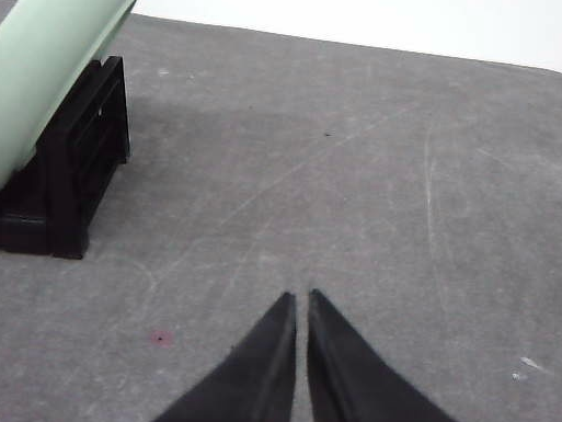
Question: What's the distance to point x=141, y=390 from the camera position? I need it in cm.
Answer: Roughly 22.9 cm.

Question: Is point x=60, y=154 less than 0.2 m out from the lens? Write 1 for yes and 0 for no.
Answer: 0

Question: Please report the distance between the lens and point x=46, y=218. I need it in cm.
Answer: Roughly 27.6 cm.

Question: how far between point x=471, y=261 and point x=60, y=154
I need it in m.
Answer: Roughly 0.255 m.

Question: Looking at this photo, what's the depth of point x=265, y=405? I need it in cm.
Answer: Roughly 7.6 cm.

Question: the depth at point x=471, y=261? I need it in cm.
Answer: Roughly 32.7 cm.

